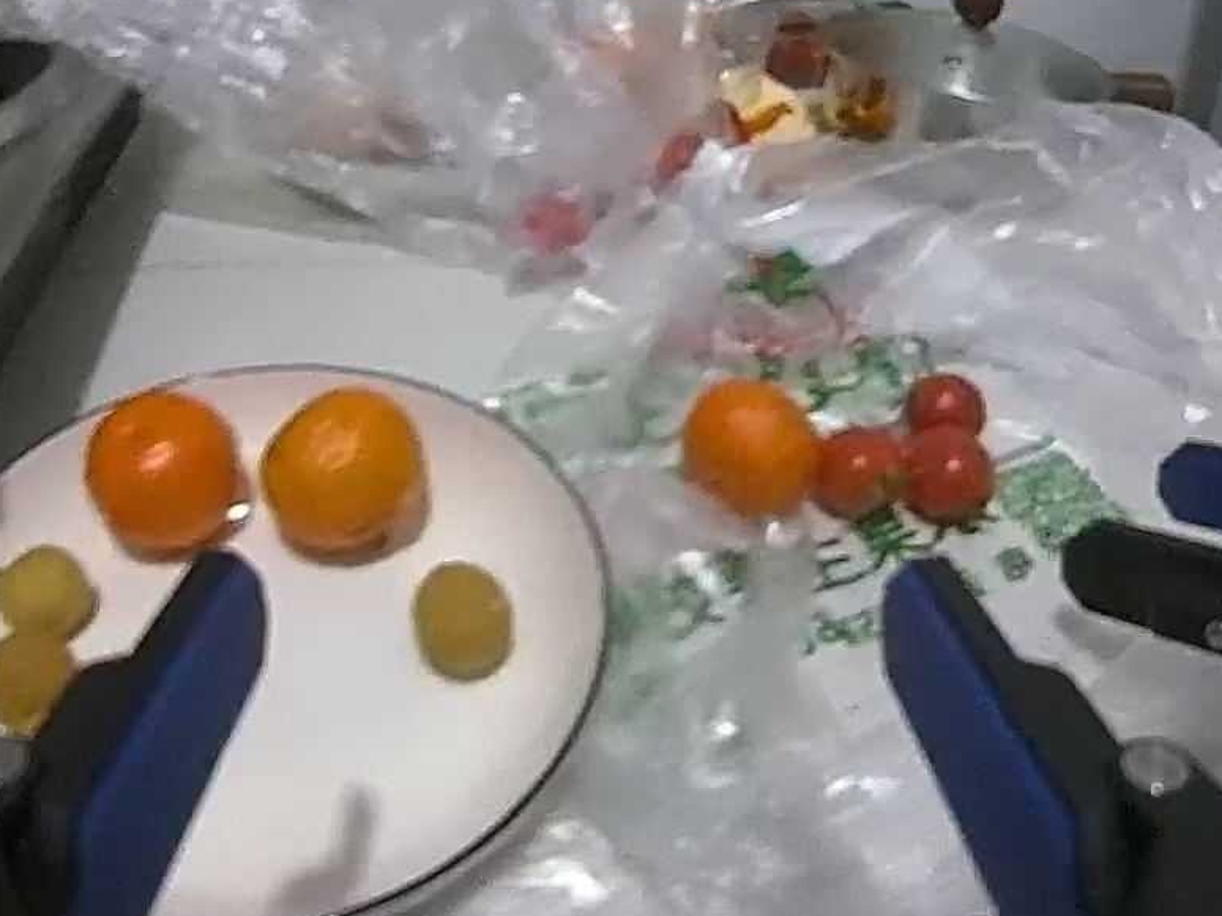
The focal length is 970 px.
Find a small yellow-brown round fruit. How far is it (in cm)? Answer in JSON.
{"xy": [461, 612], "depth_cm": 21.4}
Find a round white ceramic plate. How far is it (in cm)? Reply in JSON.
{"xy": [365, 770], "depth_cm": 19.9}
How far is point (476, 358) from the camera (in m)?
0.350
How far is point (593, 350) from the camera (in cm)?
31.1
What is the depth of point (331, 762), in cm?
20.1
